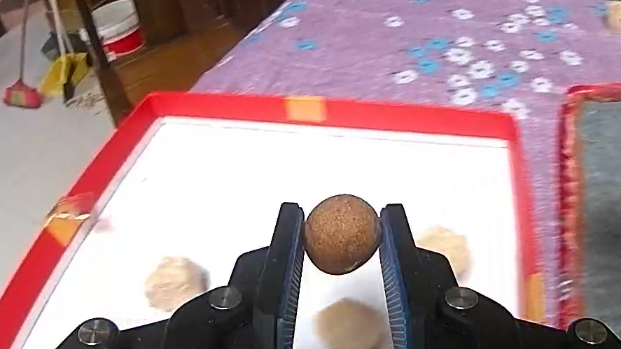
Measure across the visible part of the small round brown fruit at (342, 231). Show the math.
Real size ≈ 2.1 cm
Edges: (342, 194), (342, 275)
Size in pixels = 275 - 194 = 81 px
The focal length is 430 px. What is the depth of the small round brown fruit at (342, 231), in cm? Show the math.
Depth = focal length × real size / size in pixels = 430 × 2.1 / 81 = 11.1 cm
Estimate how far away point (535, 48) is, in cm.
38.7
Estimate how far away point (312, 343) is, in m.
0.177
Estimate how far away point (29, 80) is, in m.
2.003
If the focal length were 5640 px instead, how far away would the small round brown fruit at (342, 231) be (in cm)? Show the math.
Depth = focal length × real size / size in pixels = 5640 × 2.1 / 81 = 146.2 cm
